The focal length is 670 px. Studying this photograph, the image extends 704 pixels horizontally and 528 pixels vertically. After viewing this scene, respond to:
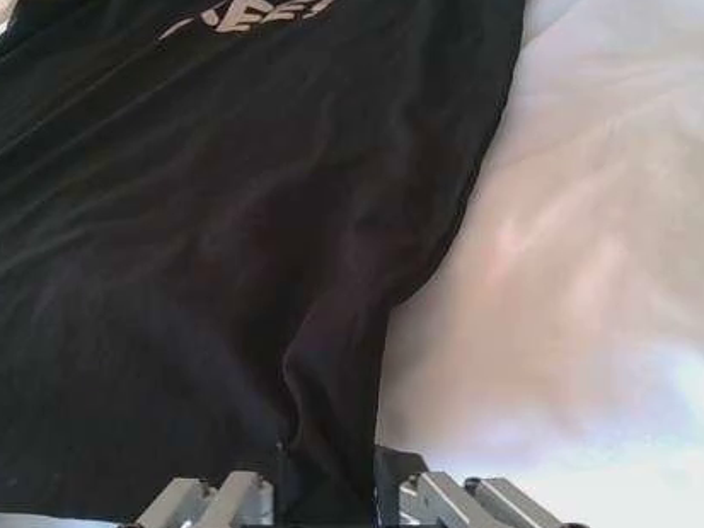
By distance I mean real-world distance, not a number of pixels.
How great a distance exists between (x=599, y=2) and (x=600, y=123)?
0.123 meters

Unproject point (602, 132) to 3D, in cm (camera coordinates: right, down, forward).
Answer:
(11.4, -6.0, 32.1)

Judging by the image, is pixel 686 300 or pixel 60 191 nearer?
pixel 686 300

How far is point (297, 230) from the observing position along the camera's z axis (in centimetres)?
32.7

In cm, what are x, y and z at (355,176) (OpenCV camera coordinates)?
(0.1, -4.5, 35.1)

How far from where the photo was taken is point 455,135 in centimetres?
34.7

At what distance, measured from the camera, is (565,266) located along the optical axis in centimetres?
26.7

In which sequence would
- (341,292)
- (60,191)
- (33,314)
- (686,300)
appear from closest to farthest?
(686,300), (341,292), (33,314), (60,191)

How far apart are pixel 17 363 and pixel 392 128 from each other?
0.225 meters

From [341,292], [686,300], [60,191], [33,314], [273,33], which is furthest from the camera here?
[273,33]

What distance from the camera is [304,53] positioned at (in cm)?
46.7

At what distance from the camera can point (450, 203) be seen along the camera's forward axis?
31.3cm

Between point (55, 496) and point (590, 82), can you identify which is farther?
point (590, 82)

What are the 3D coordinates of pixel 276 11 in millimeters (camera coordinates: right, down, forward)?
(-62, -205, 553)

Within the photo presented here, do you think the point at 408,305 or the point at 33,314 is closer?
the point at 408,305

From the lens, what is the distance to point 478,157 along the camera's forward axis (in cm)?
33.4

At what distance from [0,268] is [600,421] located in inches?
12.92

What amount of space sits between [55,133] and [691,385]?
45.5 cm

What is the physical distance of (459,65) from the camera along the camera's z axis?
388 mm

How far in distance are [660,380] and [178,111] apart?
36.0cm

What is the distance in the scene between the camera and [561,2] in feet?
1.403

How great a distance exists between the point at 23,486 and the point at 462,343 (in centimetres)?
18.8

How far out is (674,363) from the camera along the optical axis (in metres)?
0.223
